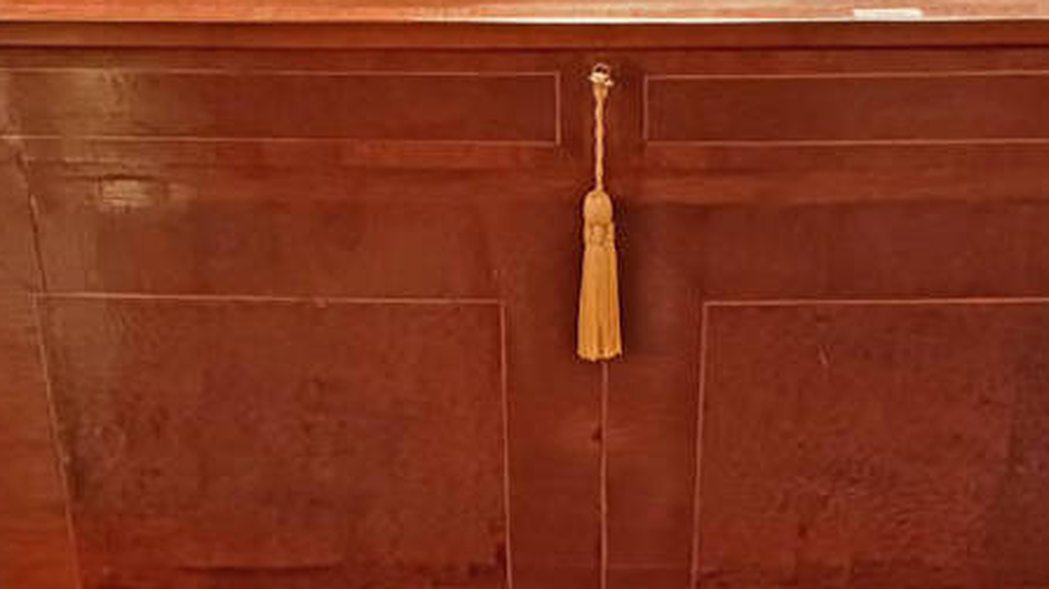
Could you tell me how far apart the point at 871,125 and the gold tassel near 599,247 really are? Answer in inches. It's about 6.6 in.
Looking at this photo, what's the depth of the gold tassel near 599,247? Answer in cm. The gold tassel near 599,247 sits about 163.8 cm away.
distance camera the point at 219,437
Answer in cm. It's about 173.2 cm away.
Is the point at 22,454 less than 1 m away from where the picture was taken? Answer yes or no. No.
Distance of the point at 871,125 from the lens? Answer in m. 1.629 m from the camera.
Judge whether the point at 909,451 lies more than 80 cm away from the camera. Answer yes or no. Yes.
